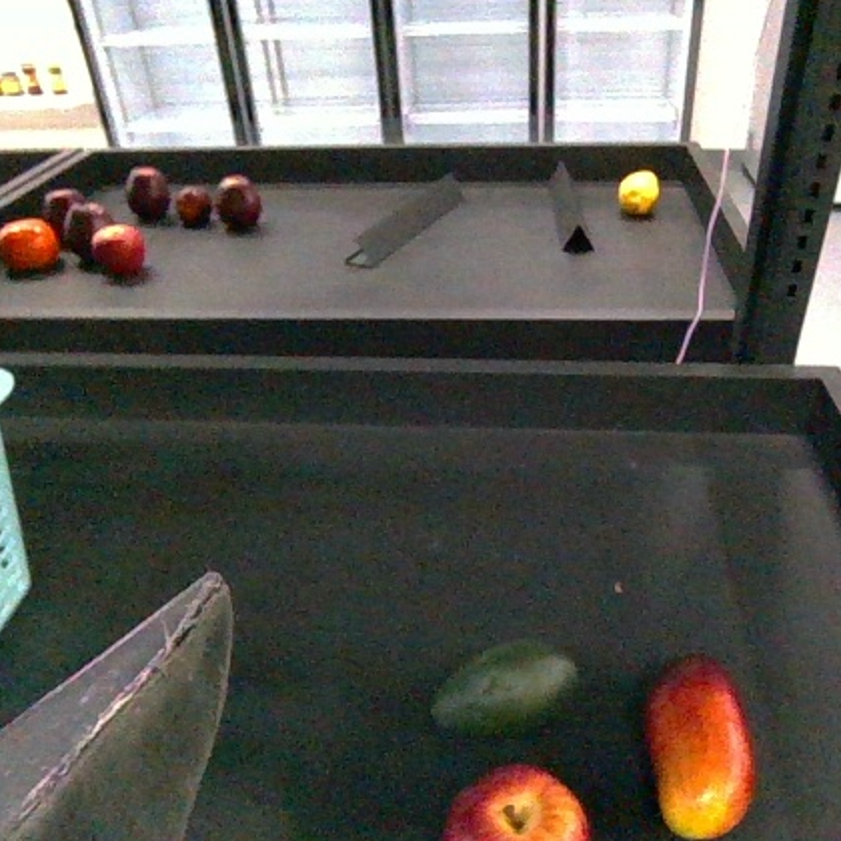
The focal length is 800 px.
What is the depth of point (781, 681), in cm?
56.5
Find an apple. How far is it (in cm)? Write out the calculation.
Pixel: (513, 833)
Edge pixels: (443, 832), (589, 832)
Apparent size = 589 − 443 = 146 px
Physical size ≈ 7.8 cm
Distance = focal length × physical size ÷ apparent size = 800 × 7.8 ÷ 146 = 42.7 cm
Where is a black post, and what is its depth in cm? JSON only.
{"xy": [813, 141], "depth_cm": 68.2}
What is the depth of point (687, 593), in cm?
64.0
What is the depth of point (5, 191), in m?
1.35
